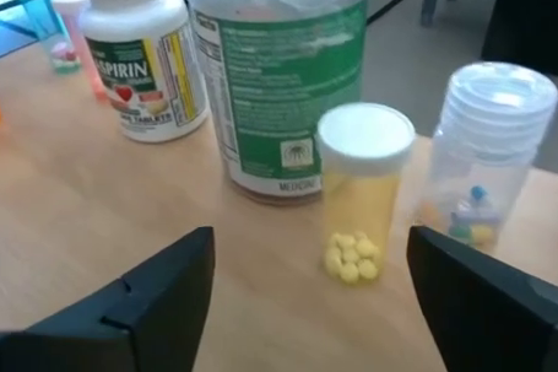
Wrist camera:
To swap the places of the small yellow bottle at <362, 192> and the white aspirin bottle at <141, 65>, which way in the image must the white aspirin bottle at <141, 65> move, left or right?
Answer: right
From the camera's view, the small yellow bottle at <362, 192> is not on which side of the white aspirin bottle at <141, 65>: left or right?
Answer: left
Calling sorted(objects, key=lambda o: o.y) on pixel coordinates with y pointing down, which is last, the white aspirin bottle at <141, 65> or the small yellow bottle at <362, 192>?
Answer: the small yellow bottle
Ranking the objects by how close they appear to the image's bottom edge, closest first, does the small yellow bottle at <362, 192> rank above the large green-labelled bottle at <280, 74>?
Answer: yes
